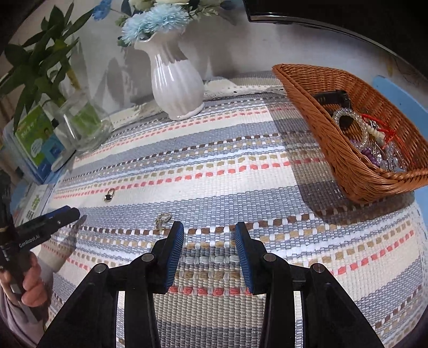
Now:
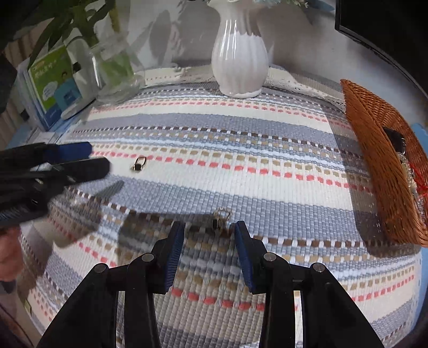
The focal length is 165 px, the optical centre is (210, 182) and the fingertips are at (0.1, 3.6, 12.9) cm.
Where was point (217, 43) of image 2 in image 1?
[152, 78]
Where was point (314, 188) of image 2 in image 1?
[246, 176]
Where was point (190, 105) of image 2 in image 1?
[146, 137]
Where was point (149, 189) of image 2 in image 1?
[117, 211]
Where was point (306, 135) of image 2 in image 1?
[242, 131]
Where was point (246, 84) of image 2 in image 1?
[186, 106]
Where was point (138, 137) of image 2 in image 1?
[109, 175]
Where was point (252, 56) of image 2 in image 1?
[181, 80]
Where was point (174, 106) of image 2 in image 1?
[134, 142]
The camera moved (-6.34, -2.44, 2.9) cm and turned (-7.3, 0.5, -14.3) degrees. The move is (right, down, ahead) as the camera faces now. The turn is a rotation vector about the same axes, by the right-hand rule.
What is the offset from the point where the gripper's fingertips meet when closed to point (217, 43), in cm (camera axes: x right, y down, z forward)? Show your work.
In image 1: (152, 78)
Lens distortion: too large to triangulate
Estimated depth ~ 18.1 cm
Right of the camera ~ 1.0 cm
Down from the camera ~ -20.8 cm
From the fingertips = (right, down, depth) - fingertips = (1.0, -20.8, 18.1) - (0.1, 3.6, 12.9) = (0.9, -24.4, 5.2) cm
Between the fingers? no
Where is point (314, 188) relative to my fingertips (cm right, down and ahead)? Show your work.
In image 1: (246, 176)
Lens distortion: too large to triangulate
Estimated depth ~ 14.2 cm
Right of the camera ~ 10.4 cm
Down from the camera ~ 0.5 cm
From the fingertips = (right, down, depth) - fingertips = (10.4, 0.5, 14.2) - (0.1, 3.6, 12.9) = (10.3, -3.1, 1.3) cm
Between the fingers? no
